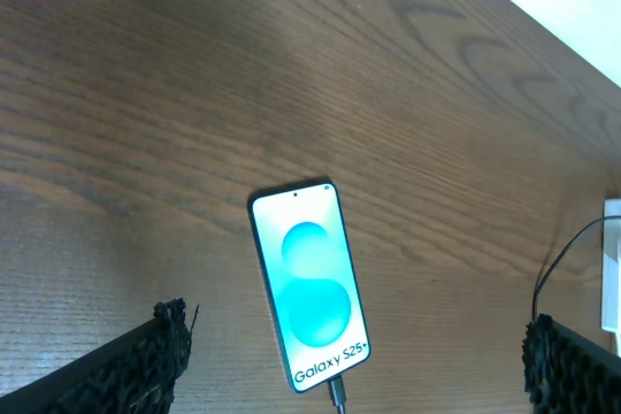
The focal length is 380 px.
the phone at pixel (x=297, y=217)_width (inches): 2.9
